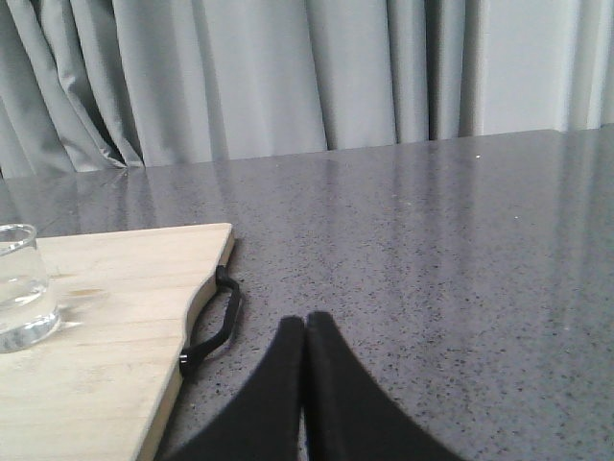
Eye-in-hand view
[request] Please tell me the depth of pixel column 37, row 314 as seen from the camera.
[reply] 282 mm.
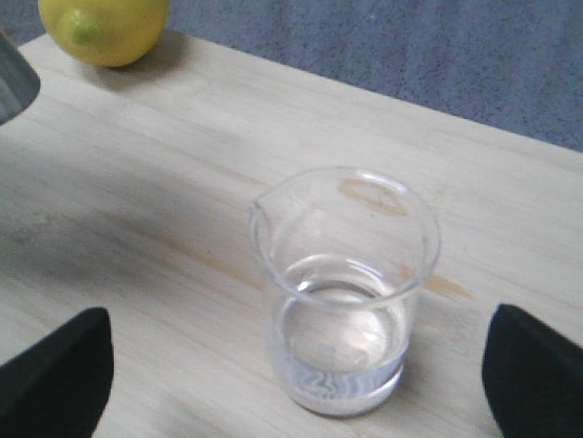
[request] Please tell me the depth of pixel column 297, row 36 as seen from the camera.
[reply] 382 mm.
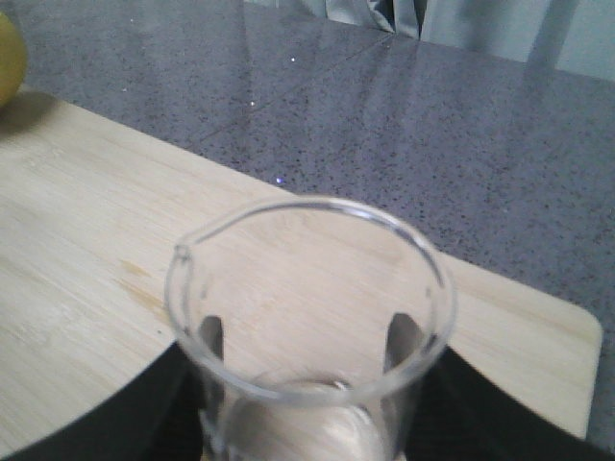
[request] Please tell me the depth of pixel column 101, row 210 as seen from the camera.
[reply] 199 mm.
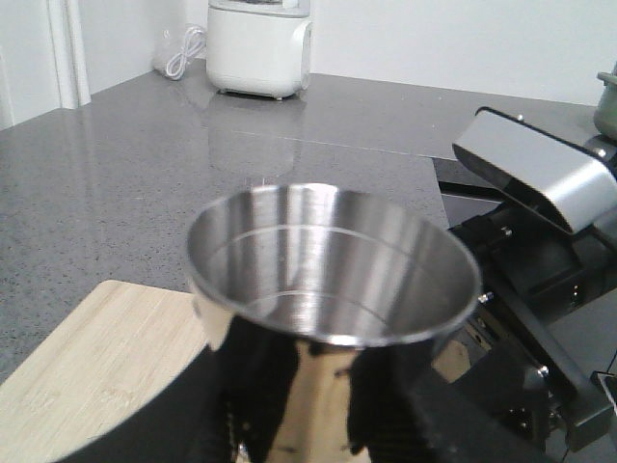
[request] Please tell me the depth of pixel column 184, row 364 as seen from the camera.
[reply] 301 mm.
